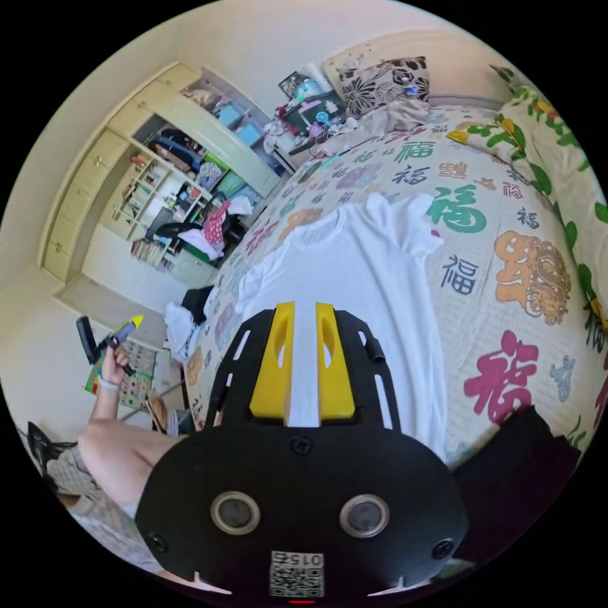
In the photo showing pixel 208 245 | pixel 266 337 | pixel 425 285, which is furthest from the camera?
pixel 208 245

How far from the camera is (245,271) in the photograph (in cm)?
72.7

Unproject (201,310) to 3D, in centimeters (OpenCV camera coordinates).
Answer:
(-53.7, 0.4, 83.0)

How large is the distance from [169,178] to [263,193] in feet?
4.87

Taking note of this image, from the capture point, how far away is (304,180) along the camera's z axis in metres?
0.82

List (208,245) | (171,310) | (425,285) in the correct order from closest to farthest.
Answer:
(425,285) → (171,310) → (208,245)

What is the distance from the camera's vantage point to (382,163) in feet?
1.55

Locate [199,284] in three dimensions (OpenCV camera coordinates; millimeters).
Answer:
(-1541, -367, 2316)

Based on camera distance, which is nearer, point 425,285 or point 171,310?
point 425,285

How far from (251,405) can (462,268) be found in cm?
34.8

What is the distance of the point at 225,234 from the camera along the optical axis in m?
1.23

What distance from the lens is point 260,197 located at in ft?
7.32

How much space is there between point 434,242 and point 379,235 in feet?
0.41

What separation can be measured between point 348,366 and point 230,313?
2.153ft

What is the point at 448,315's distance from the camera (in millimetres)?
219

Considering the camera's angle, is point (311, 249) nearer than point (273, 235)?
Yes

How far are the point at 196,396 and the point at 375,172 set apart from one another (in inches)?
42.47

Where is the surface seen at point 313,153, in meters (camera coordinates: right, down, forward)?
(0.060, -1.021, 0.904)

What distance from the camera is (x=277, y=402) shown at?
0.203ft

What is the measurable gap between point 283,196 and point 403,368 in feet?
3.33

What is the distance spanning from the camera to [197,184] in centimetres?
165.5

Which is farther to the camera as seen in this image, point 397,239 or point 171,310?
point 171,310

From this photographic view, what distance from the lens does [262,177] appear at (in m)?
2.04
